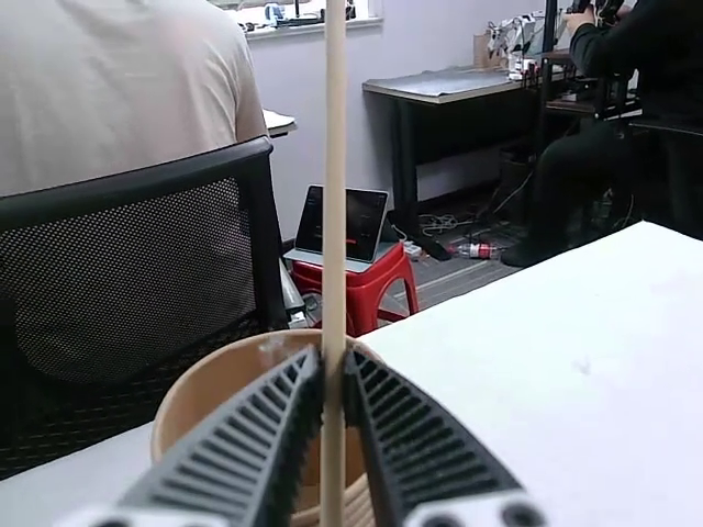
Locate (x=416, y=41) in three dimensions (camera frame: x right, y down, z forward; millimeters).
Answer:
(318, -935, 2142)

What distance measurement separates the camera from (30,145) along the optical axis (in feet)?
1.628

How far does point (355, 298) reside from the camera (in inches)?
45.75

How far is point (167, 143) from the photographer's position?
1.862 feet

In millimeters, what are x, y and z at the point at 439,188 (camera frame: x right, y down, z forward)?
(460, -338, 2355)

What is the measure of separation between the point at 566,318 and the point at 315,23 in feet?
5.761

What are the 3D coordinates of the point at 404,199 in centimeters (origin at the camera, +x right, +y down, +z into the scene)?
(27.6, -26.8, 221.0)

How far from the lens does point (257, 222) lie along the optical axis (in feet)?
1.898

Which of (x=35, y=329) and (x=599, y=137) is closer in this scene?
(x=35, y=329)

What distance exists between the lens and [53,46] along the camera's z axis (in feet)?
1.623

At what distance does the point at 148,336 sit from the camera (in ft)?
1.942

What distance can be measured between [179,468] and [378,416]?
0.124ft

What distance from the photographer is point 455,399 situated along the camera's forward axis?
0.391 meters

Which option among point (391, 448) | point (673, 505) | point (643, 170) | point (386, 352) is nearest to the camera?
point (391, 448)

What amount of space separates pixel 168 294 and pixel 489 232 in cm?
178.8

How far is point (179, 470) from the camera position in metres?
0.085

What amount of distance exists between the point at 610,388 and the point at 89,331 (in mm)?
510

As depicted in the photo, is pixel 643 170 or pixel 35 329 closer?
pixel 35 329

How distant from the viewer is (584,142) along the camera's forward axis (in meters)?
1.605

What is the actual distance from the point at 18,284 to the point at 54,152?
0.450 feet

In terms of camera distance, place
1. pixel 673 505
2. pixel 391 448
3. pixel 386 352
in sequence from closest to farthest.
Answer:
1. pixel 391 448
2. pixel 673 505
3. pixel 386 352

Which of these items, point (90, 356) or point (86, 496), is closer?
point (86, 496)

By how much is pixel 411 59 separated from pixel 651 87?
1.025 metres
